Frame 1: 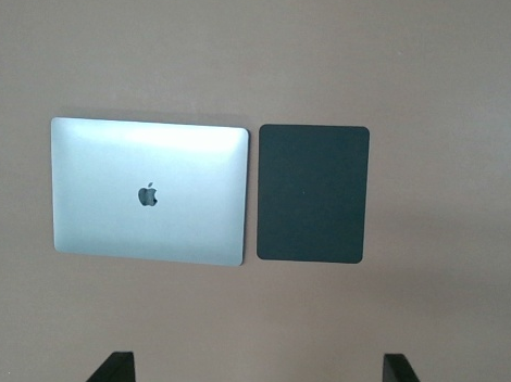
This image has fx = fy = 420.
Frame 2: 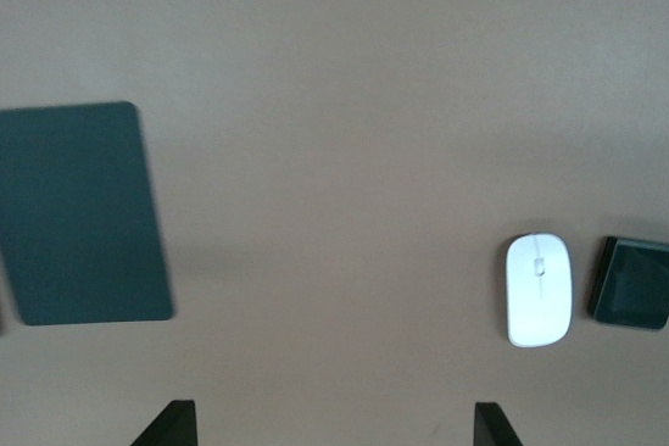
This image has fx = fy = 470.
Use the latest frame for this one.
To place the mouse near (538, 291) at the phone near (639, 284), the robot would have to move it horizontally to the right in the image.
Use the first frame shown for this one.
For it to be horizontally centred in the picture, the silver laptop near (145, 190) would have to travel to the right.
